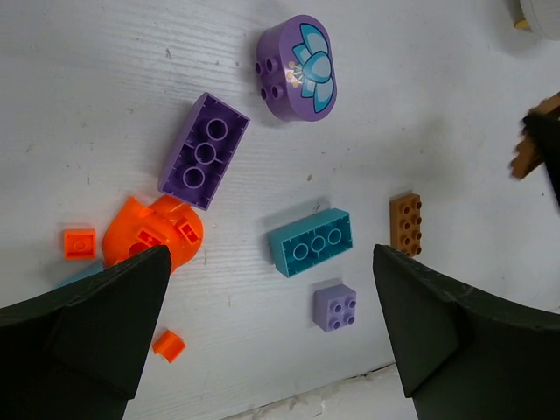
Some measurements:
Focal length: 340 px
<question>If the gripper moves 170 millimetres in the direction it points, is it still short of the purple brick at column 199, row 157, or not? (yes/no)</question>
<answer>no</answer>
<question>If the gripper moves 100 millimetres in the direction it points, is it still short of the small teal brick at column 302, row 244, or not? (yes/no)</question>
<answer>no</answer>
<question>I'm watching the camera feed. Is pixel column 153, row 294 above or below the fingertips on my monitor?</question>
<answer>below</answer>
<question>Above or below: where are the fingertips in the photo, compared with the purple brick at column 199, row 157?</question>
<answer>below</answer>
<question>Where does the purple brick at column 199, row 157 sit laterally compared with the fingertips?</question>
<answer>left 44 millimetres</answer>
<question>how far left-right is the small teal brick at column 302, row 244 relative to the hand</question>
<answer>right 21 millimetres</answer>
